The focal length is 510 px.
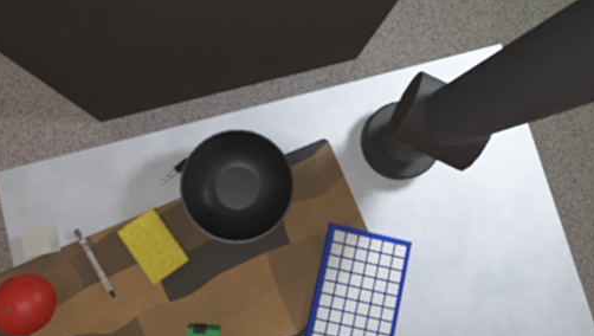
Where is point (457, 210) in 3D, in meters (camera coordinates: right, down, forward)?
(0.253, 0.066, 0.806)

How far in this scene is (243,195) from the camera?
0.767m

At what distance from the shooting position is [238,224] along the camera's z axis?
75.2 cm

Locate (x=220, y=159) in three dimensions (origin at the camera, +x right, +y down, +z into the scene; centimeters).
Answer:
(-11.6, -1.4, 76.2)

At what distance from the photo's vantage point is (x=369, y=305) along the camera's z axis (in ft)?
2.498

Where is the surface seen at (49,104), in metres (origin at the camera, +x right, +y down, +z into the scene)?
(-0.768, -0.197, 1.543)

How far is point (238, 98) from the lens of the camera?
1.610 metres

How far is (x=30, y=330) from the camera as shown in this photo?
66.5 cm

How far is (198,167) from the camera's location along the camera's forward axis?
743mm

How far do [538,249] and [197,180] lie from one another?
547 millimetres

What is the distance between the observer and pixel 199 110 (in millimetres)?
1592

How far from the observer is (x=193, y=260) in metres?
0.753

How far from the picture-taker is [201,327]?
0.721 metres
